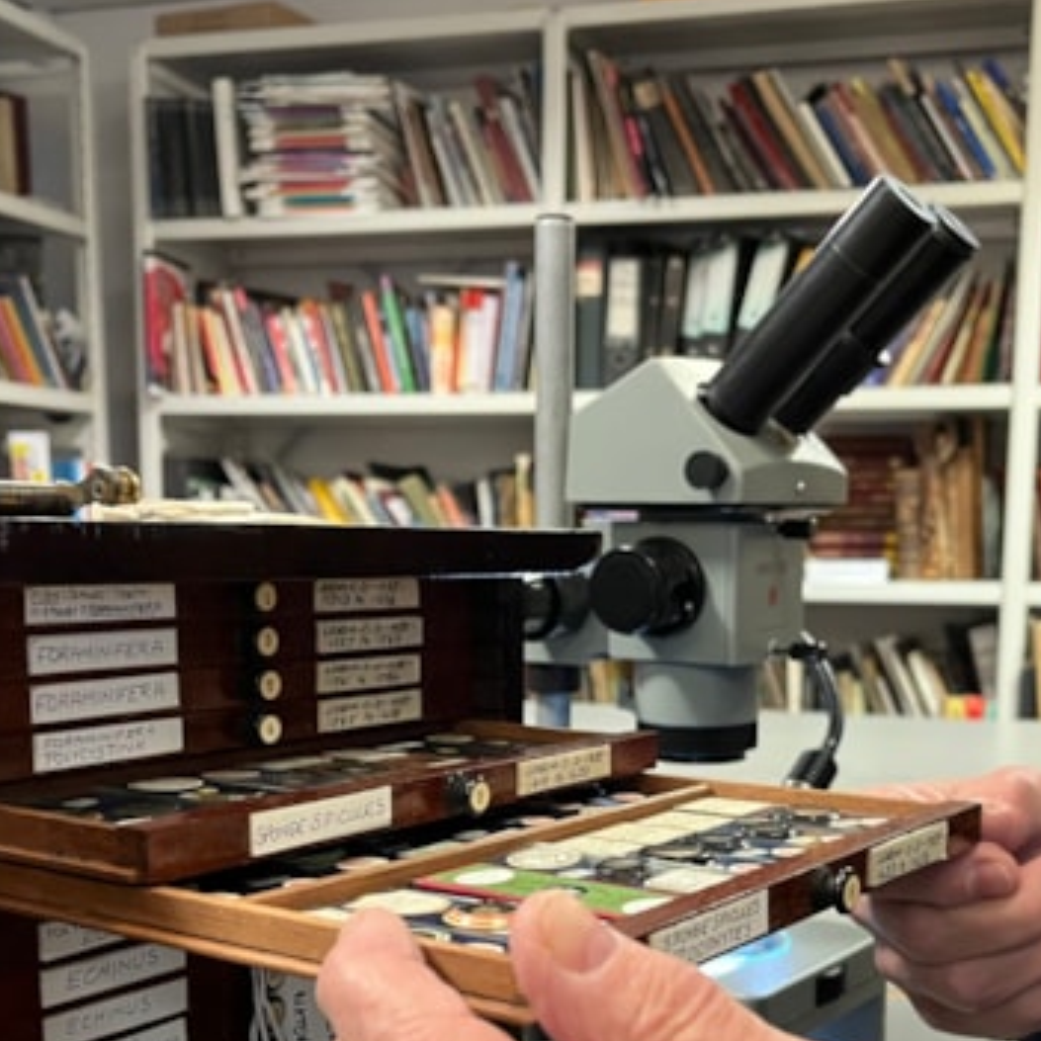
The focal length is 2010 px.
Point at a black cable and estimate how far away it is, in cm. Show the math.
Position in the image: (834, 713)
Opposite edges: (808, 633), (820, 790)
Apparent span = √((820 - 808)² + (790 - 633)²) = 157 px
True span ≈ 8.5 cm
Distance from the camera = focal length · true span / apparent span = 2010 · 8.5 / 157 = 108.8 cm
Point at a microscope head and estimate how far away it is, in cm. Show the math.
Position in the image: (734, 476)
Opposite edges: (639, 713), (894, 185)
Apparent span = √((894 - 639)² + (713 - 185)²) = 586 px
True span ≈ 29.7 cm
Distance from the camera = focal length · true span / apparent span = 2010 · 29.7 / 586 = 101.9 cm
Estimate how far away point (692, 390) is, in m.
1.023
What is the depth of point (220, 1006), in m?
0.755
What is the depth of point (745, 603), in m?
1.029
